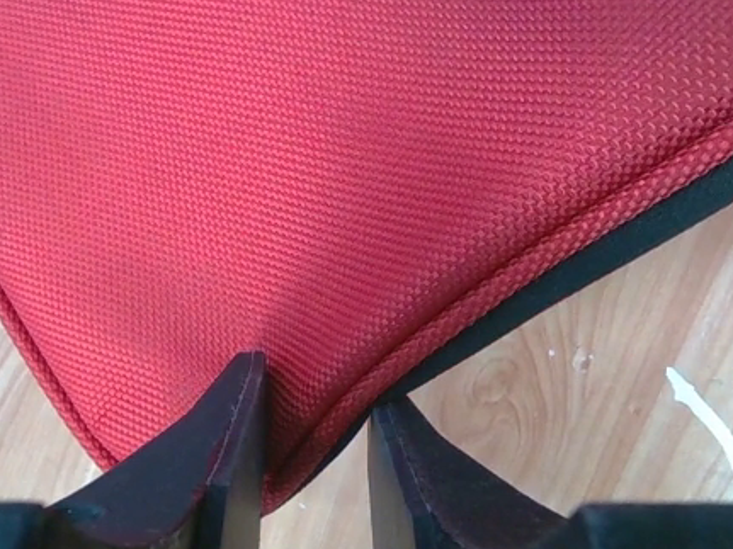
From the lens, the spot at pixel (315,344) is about 126 mm away.
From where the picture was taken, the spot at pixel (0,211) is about 150 mm away.
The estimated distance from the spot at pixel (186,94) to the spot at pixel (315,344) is 51 mm.
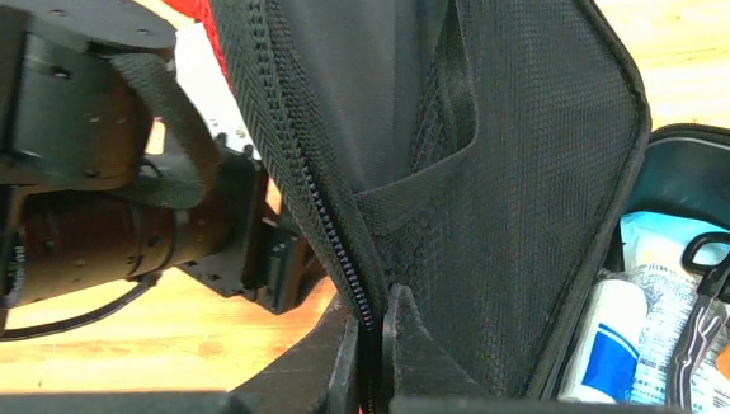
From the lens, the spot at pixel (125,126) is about 195 mm away.
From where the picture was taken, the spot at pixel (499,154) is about 213 mm away.
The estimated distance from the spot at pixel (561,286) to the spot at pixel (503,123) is 78 mm.
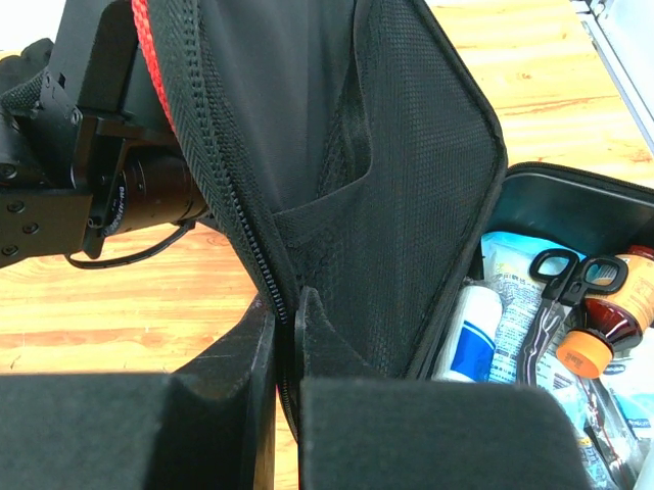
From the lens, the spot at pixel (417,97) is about 247 mm away.
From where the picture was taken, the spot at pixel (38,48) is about 536 mm away.
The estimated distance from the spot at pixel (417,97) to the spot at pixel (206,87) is 178 mm.
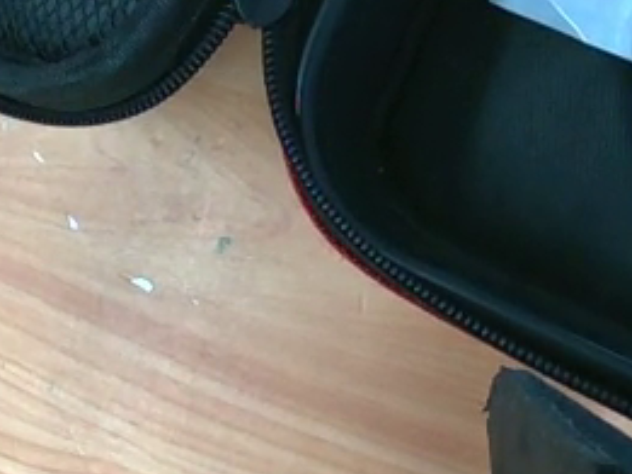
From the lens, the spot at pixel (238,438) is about 280 mm away.
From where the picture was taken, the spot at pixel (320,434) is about 276 mm away.
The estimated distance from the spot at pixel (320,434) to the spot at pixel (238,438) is 23 mm.
